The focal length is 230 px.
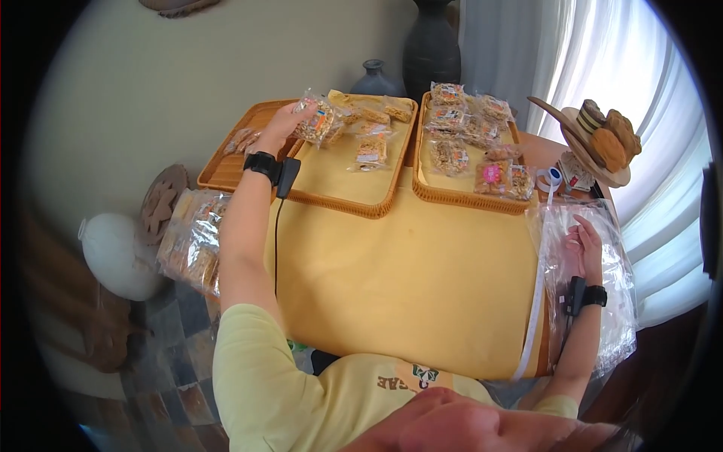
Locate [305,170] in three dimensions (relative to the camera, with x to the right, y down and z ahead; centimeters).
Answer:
(-14.1, -11.2, 50.2)

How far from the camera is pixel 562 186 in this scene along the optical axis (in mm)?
396

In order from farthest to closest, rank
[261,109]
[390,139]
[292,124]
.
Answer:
[261,109] → [390,139] → [292,124]

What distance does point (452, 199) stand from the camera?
404 mm

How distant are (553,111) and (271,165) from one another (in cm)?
55.9

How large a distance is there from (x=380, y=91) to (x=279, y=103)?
78.8 cm

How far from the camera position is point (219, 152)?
56.2 cm

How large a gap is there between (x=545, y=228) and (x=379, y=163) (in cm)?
35.9

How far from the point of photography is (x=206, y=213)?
38.0 centimetres

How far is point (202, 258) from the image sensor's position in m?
0.351

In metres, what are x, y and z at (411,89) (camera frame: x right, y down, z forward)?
(0.287, -0.847, 1.310)

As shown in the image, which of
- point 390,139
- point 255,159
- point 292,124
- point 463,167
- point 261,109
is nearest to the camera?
point 255,159

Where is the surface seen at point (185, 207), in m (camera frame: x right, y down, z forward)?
(-0.427, -0.031, 0.419)

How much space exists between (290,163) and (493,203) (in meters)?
0.360

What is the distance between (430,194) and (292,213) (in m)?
0.275

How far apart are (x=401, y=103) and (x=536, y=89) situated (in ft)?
3.401

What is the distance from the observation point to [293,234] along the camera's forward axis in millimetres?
428

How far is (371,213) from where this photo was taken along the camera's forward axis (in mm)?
398

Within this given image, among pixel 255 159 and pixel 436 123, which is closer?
pixel 255 159

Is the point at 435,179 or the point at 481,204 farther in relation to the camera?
the point at 435,179

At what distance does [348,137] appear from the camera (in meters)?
0.520

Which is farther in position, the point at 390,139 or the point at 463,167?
the point at 390,139

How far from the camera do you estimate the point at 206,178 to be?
53.0 centimetres
